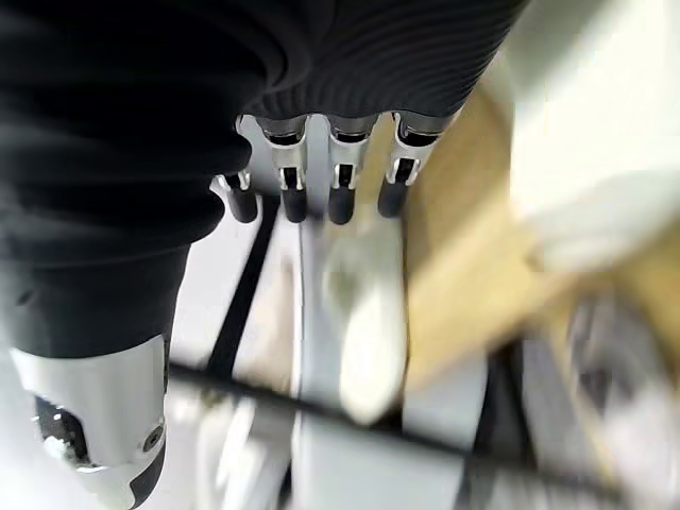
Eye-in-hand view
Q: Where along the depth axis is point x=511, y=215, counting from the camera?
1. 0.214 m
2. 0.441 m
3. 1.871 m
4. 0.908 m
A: 1.
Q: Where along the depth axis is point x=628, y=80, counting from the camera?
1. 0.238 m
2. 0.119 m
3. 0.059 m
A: 2.
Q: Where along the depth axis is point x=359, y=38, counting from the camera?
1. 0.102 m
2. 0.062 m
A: 2.
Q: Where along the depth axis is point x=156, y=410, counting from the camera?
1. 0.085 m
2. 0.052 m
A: 1.
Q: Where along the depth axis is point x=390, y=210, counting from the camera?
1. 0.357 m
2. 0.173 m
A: 2.
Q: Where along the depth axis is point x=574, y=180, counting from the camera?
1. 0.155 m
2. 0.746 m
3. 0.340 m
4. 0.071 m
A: 1.
